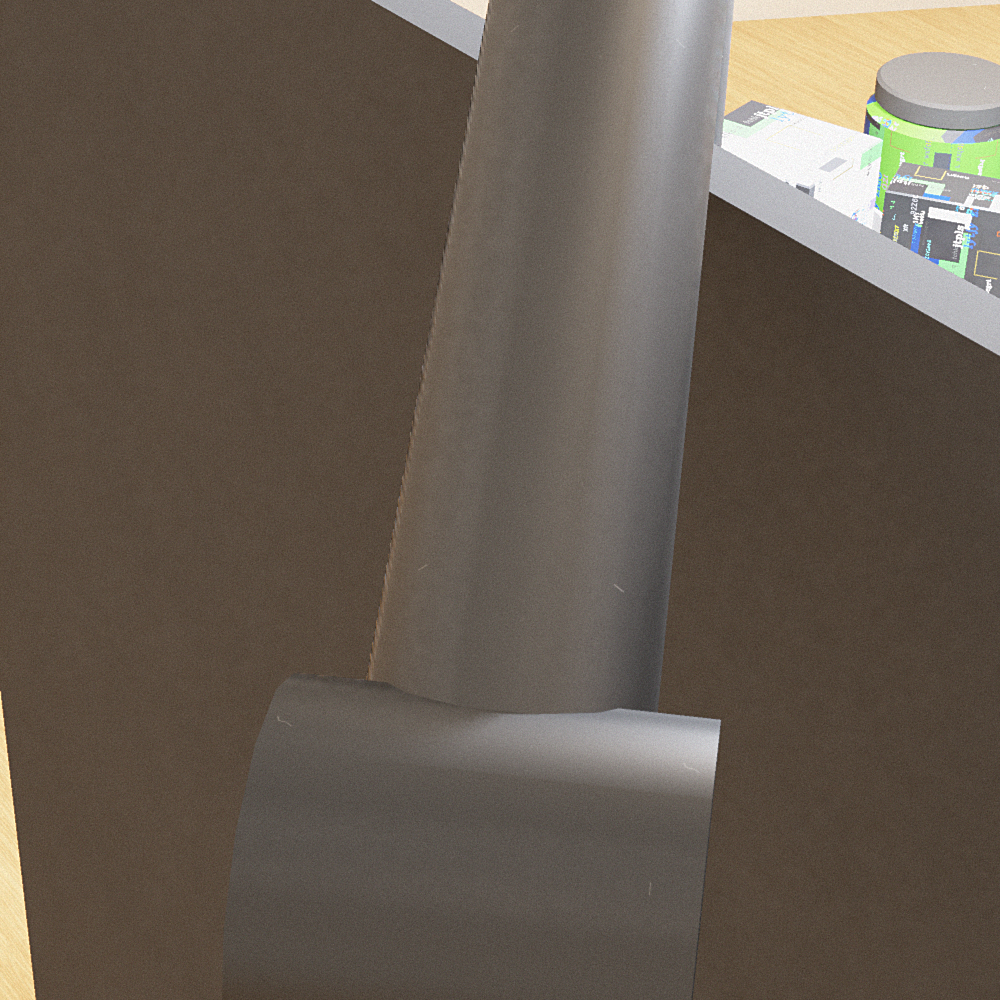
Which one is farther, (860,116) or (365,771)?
(860,116)

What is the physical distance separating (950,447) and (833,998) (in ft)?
0.616

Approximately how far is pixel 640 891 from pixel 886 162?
96.0 cm

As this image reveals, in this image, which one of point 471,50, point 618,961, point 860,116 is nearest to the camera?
point 618,961

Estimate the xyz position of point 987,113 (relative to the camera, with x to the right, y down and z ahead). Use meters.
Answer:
(0.268, -0.212, 1.272)

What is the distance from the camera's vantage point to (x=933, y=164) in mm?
1283

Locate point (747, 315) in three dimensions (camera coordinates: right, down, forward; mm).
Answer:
(63, -47, 587)

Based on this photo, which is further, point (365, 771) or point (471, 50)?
point (471, 50)

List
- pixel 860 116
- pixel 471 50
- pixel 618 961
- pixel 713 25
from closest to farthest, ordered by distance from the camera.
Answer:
1. pixel 618 961
2. pixel 713 25
3. pixel 471 50
4. pixel 860 116

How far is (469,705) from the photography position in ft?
1.390

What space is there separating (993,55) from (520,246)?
145.41 inches

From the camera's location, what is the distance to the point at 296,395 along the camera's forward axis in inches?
31.83

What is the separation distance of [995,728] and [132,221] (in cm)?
44.1

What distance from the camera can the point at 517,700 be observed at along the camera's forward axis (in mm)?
424

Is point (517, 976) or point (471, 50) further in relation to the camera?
point (471, 50)

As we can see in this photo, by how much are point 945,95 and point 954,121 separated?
1.8 cm

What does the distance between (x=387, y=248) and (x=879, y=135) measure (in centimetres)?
63.6

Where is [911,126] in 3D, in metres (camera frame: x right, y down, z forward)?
(0.228, -0.207, 1.282)

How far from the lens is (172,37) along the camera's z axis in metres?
0.803

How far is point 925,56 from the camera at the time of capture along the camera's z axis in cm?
132.6

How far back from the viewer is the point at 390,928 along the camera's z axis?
1.304ft

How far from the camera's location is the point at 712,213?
0.586 metres

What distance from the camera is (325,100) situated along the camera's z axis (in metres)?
0.729
